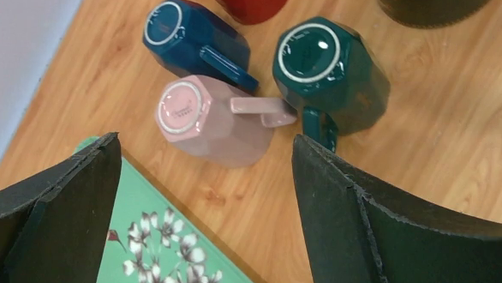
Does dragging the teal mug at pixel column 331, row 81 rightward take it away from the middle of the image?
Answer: yes
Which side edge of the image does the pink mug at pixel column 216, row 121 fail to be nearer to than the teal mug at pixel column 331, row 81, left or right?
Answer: right
